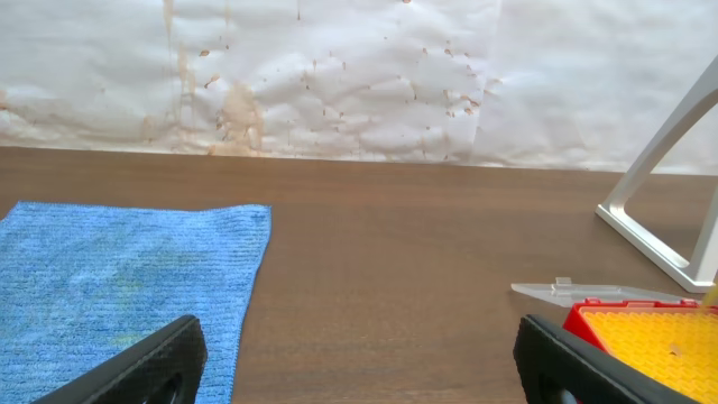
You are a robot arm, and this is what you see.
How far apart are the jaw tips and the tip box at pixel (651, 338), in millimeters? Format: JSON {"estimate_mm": 266}
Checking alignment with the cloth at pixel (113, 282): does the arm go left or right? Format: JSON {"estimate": "left"}
